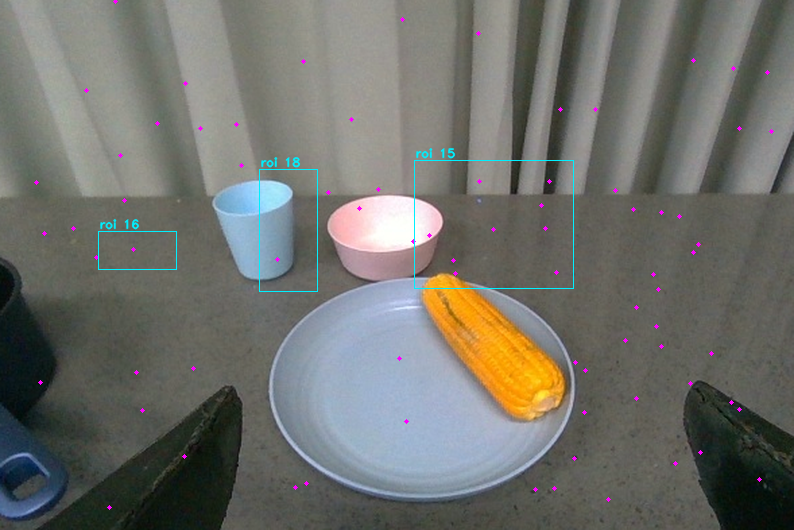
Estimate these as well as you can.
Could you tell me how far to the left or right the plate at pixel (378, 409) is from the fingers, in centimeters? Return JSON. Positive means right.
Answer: {"right_cm": -3.8}
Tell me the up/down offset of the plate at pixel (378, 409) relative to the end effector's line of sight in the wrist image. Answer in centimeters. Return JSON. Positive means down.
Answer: {"down_cm": 21.6}
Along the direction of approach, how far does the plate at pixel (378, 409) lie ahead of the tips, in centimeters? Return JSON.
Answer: {"value_cm": 22.3}
